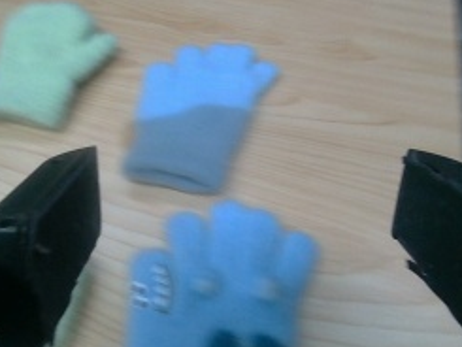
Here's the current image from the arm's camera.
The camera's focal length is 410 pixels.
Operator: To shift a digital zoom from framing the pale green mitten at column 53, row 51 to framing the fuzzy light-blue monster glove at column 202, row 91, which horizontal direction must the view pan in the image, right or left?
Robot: Right
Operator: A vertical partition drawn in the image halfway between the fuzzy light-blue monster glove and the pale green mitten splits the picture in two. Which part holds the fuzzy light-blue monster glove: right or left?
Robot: Right
